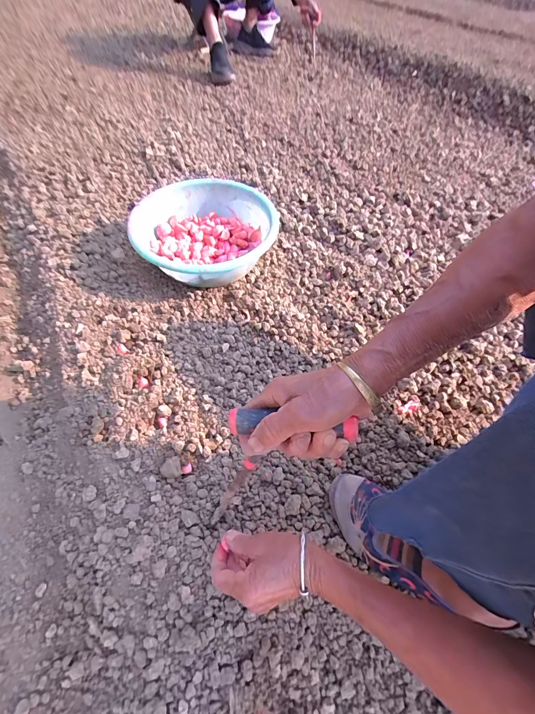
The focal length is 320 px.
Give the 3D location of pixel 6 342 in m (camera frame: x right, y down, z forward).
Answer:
(-0.557, -0.031, 0.682)

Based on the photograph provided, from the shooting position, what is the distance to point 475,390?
1.981ft

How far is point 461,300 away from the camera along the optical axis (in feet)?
0.877

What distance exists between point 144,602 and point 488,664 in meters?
0.363

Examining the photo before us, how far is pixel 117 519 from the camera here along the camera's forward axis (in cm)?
44.1

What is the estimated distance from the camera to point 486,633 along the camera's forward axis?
24.4 cm

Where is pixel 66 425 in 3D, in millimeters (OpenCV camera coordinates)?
(-330, 113, 526)

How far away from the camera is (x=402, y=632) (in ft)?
0.849

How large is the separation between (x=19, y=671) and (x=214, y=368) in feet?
1.526

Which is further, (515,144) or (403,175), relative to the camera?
(515,144)

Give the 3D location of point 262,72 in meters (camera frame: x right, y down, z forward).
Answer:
(-0.031, -1.668, 1.874)

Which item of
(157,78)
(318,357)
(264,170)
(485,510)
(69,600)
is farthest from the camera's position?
(157,78)

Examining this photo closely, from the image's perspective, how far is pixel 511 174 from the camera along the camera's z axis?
1186 mm

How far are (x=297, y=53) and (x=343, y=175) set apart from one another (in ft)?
5.739

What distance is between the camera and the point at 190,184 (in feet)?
2.574

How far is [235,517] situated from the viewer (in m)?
0.453

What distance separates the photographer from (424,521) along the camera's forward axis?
236 mm

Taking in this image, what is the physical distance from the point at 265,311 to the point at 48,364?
439 mm

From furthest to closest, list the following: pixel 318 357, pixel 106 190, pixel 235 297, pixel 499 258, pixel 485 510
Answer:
pixel 106 190 → pixel 235 297 → pixel 318 357 → pixel 499 258 → pixel 485 510

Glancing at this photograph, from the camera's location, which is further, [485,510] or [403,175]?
[403,175]

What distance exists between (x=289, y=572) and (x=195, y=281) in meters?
0.553

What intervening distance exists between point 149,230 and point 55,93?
1398 millimetres
